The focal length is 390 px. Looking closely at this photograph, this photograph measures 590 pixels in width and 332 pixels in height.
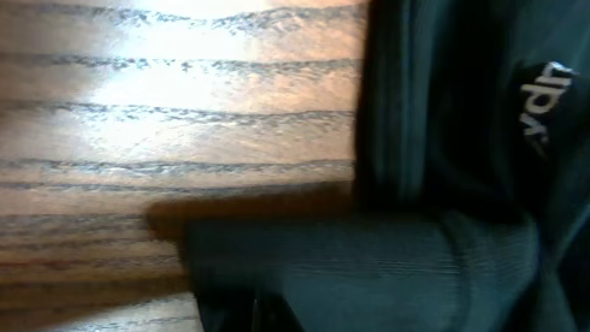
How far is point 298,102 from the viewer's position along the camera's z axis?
0.327 ft

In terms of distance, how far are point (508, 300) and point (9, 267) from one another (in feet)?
0.368

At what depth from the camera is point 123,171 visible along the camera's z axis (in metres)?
0.080

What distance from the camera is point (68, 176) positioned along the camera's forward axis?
7.4cm

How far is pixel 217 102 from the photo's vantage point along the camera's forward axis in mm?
87

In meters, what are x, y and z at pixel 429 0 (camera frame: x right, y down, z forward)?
(0.034, -0.042, 0.103)

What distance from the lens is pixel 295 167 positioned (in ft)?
0.343

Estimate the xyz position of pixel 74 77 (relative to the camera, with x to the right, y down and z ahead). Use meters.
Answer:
(-0.042, -0.017, 0.070)

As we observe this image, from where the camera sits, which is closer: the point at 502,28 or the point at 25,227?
the point at 25,227

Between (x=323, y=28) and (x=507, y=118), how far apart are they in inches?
2.05

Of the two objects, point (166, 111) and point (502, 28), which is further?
point (502, 28)

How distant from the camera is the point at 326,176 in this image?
11.1cm

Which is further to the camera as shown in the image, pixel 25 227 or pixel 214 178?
pixel 214 178

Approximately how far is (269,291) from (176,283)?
0.080 ft

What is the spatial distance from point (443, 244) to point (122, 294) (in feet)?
0.249

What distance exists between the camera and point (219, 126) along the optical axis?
89mm

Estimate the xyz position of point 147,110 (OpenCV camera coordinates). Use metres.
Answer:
(-0.031, -0.012, 0.079)

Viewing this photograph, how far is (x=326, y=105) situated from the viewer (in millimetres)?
105

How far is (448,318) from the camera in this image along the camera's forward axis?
3.80 inches

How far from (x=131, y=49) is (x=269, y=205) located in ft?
0.164

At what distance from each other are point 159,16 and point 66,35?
18mm
